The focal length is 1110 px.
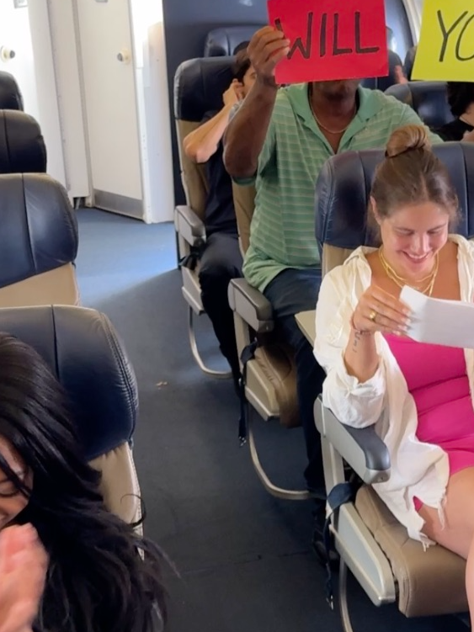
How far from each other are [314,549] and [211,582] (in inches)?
14.0

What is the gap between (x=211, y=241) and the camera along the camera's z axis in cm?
498

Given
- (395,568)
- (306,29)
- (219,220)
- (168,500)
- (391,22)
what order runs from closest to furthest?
(395,568) < (306,29) < (168,500) < (219,220) < (391,22)

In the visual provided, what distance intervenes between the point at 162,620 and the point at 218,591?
5.33ft

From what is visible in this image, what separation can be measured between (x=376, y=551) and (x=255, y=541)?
1250mm

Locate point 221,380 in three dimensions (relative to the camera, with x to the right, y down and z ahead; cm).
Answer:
(-8, 31, 528)

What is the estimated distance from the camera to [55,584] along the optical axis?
1880 mm

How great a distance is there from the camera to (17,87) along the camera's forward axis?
601 cm

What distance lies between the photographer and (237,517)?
402cm

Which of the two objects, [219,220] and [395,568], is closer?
[395,568]

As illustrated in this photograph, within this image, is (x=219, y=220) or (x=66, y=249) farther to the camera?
(x=219, y=220)

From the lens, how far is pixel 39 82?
888 centimetres

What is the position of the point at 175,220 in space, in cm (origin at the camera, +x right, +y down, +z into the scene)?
(-30, -47, 548)

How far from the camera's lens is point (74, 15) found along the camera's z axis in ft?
29.0

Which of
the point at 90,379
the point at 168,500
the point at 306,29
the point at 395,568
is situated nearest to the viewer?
the point at 90,379

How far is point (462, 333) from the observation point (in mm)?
2450

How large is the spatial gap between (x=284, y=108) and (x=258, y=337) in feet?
2.75

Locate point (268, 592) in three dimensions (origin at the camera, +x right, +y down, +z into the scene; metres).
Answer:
(0.10, 0.88, 3.54)

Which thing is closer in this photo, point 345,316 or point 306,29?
point 345,316

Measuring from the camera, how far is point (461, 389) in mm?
2911

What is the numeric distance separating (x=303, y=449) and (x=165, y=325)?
1.84 metres

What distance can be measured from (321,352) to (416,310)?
51 cm

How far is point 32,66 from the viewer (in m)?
8.84
